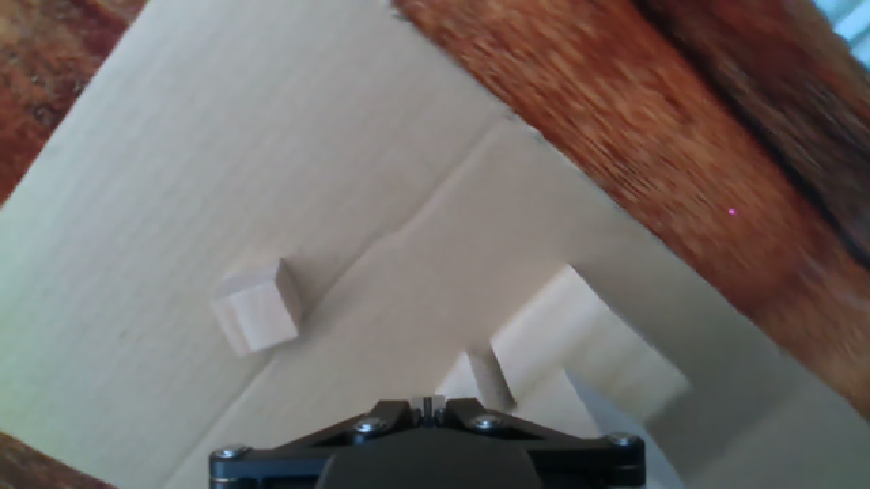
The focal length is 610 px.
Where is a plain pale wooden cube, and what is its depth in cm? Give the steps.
Location: (254, 300)
Opposite edges: (244, 273), (272, 345)
Size in pixels = sqrt((272 - 244)^2 + (345 - 273)^2) = 77 px
Actual size ≈ 3.7 cm
Distance = focal length * actual size / size in pixels = 610 * 3.7 / 77 = 29.3 cm
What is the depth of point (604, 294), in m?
0.34
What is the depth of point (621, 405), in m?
0.28
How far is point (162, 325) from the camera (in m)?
0.31
